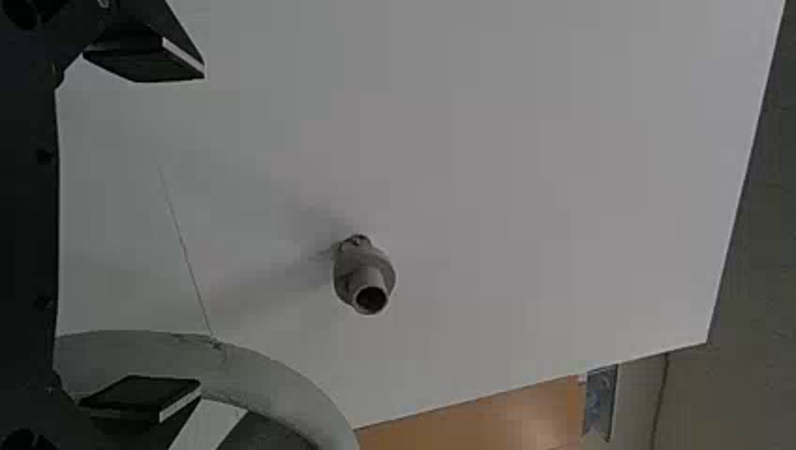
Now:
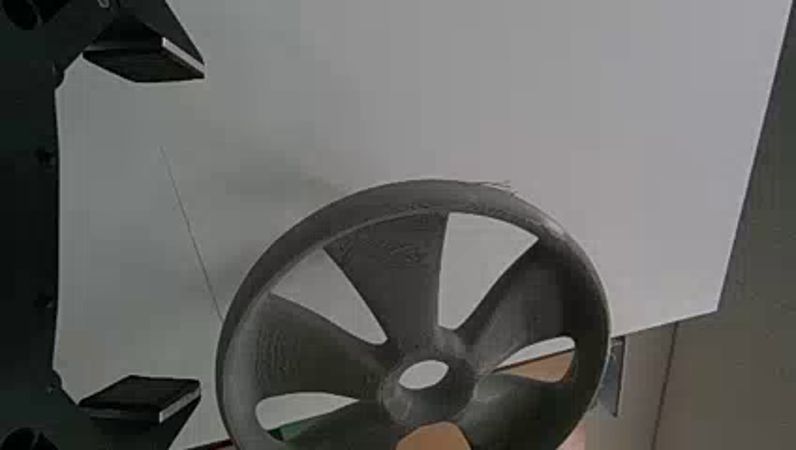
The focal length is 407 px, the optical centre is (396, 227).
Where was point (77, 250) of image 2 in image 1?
[73, 273]
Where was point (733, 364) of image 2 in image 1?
[725, 390]
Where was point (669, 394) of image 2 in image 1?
[662, 419]
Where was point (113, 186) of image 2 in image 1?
[112, 212]
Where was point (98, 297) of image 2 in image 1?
[91, 320]
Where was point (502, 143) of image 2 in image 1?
[495, 176]
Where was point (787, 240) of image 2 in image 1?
[777, 268]
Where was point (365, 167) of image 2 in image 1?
[361, 197]
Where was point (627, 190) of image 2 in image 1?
[618, 223]
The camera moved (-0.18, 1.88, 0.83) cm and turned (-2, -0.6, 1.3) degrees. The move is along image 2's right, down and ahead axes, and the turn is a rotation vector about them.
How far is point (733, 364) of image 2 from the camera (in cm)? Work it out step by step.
Same point in image 1: (725, 390)
Lens distortion: small
With the camera's turn undone = (725, 390) rotated by (2, 0.6, -1.3) degrees = (731, 368)
Disparity in y = 368 - 364 = 4 px, too small to triangulate
Depth ≈ 196.5 cm
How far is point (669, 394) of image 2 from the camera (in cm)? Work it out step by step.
Same point in image 1: (662, 419)
Lens distortion: small
With the camera's turn undone = (662, 419) rotated by (2, 0.6, -1.3) degrees = (668, 397)
Disparity in y = 397 - 394 = 3 px, too small to triangulate
Depth ≈ 243.5 cm
